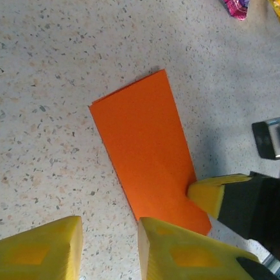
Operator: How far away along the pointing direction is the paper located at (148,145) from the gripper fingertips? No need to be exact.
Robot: About 0.14 metres, forward only.
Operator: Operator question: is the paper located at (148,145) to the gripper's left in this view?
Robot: nope
